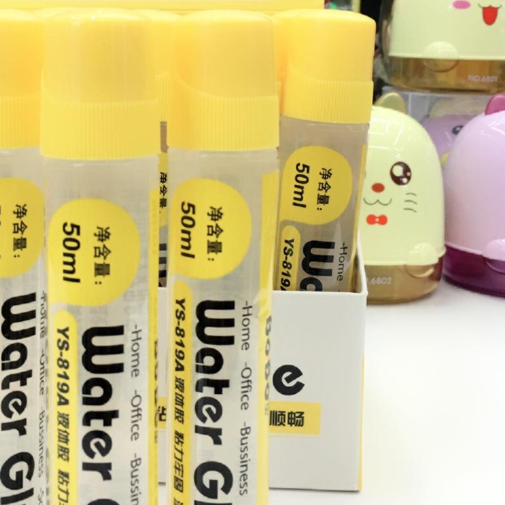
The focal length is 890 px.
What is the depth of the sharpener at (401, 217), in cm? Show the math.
Endpoints: (402, 110), (401, 302)
True size ≈ 11.3 cm
Size in the image = sqrt((402 - 401)^2 + (302 - 110)^2) = 192 px
Depth = focal length * true size / size in the image = 890 * 11.3 / 192 = 52.4 cm
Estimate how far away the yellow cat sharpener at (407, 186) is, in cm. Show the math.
Endpoints: (393, 93), (399, 304)
True size ≈ 12.4 cm
Size in the image = sqrt((399 - 393)^2 + (304 - 93)^2) = 211 px
Depth = focal length * true size / size in the image = 890 * 12.4 / 211 = 52.3 cm
